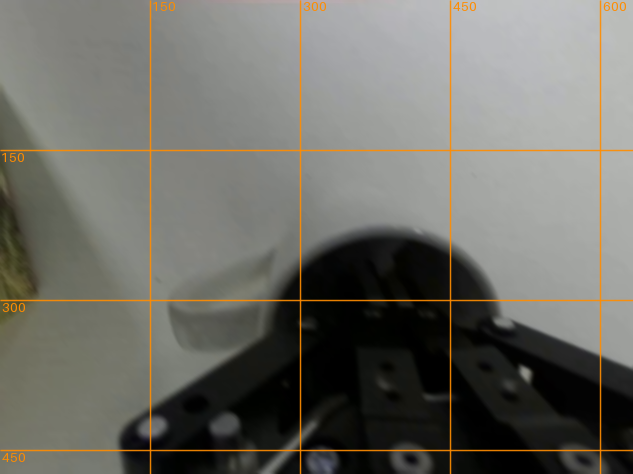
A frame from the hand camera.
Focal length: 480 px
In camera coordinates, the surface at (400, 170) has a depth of 23.1cm.
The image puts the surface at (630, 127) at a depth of 22.9cm.
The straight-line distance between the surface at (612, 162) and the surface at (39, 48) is 26.6cm.
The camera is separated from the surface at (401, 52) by 21.5cm.
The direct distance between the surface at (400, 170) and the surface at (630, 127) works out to 10.5cm.
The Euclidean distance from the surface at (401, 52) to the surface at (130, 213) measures 14.8cm.
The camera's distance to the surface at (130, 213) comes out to 23.3cm.
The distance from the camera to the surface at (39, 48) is 20.8cm.
